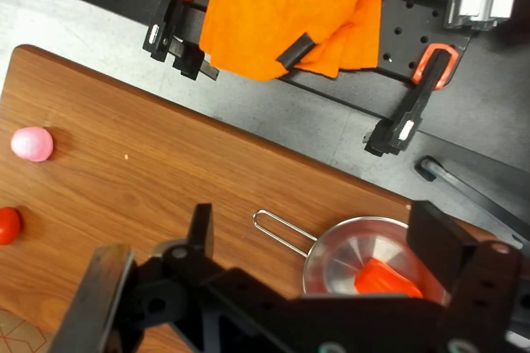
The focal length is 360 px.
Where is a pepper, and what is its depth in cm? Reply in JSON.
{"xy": [383, 280], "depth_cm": 35.5}
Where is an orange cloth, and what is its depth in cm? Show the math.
Pixel: (272, 38)
Edge pixels: (199, 40), (379, 40)
Span in pixels = 379 - 199 = 180 px
Actual span: about 18.0 cm
Distance = focal length * actual span / span in pixels = 360 * 18.0 / 180 = 36.0 cm
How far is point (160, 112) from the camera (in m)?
0.41
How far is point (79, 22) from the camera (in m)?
1.28
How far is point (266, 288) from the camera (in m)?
0.09
